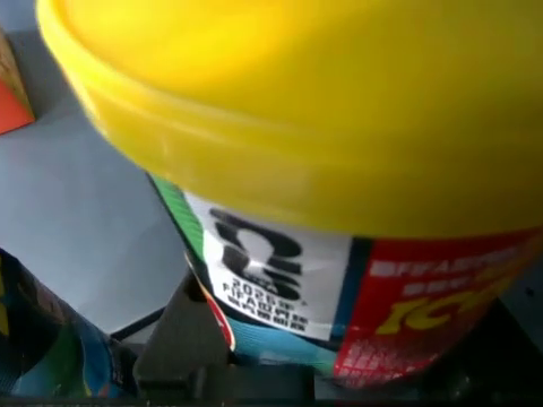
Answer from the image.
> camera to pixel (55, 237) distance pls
Around 26.3cm.
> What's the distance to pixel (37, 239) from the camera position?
The depth is 26.3cm.
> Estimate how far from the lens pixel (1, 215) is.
Around 27.5cm.
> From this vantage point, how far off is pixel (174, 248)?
25.6cm, roughly.
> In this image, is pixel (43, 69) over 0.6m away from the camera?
no
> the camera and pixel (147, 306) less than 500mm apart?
yes
